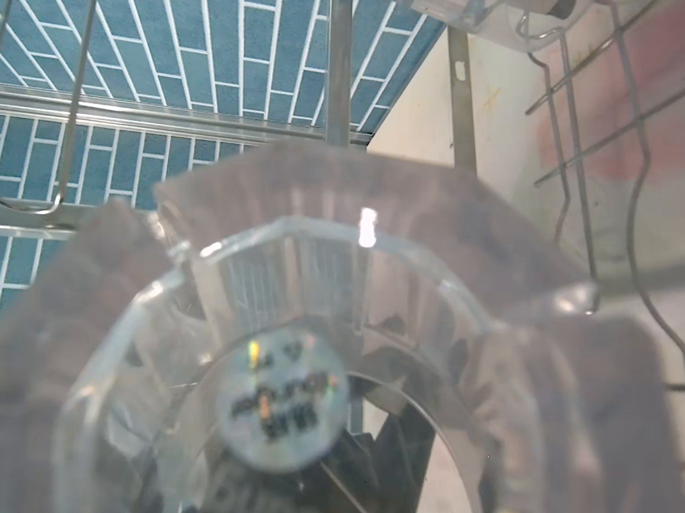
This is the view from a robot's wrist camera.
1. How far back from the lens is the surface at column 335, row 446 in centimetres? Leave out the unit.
11.7
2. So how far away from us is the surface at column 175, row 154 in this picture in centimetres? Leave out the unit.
64.4
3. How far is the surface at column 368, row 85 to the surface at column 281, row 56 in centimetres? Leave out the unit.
13.4
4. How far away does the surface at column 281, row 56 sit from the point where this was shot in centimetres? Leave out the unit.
51.2
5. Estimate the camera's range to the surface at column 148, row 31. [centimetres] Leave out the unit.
47.1
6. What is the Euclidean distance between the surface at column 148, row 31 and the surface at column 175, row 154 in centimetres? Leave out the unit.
20.5
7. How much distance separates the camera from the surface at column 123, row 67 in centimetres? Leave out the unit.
53.1
